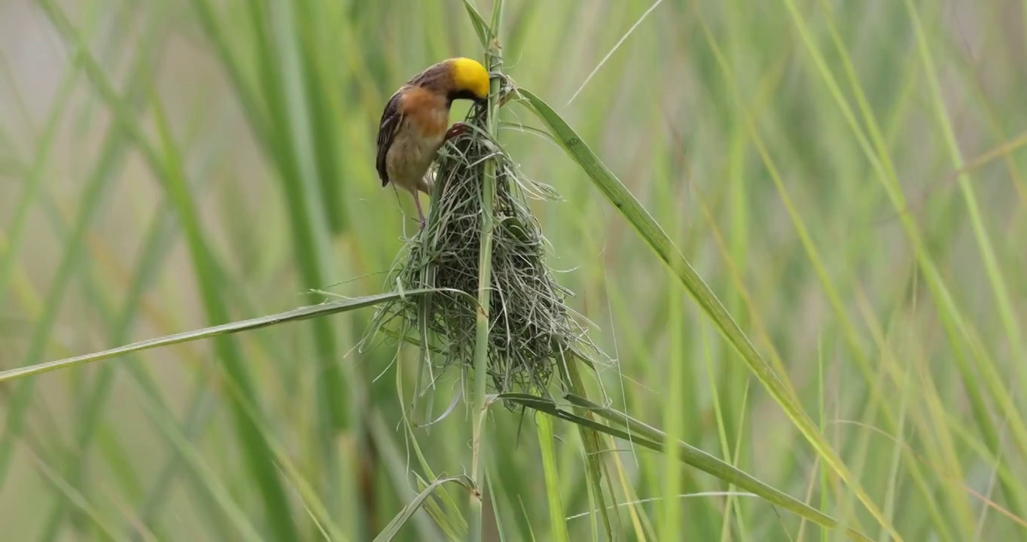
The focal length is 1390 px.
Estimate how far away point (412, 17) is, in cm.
134.1
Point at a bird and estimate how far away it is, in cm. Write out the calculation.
Location: (425, 121)
Edge pixels: (383, 187), (461, 58)
Apparent size = √((461 - 383)² + (187 - 58)²) = 151 px
Real size ≈ 12.0 cm
Depth = focal length × real size / apparent size = 1390 × 12.0 / 151 = 110.5 cm
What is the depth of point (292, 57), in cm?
118.0
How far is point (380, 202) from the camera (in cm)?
133.0
